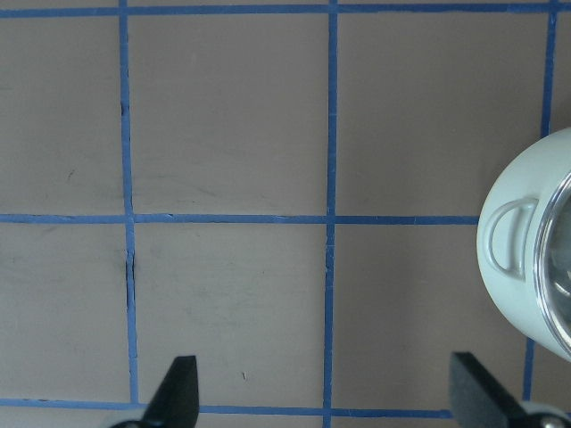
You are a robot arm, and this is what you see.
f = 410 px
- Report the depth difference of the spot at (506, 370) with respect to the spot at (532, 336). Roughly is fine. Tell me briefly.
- 9 centimeters, approximately.
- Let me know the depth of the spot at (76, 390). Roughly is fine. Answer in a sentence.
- The camera is 52 centimeters from the spot at (76, 390).
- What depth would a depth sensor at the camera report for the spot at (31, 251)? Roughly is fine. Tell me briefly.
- 50 centimeters, roughly.
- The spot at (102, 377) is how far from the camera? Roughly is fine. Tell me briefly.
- Estimated at 51 centimeters.
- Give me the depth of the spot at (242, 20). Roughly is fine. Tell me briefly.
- Depth: 46 centimeters.
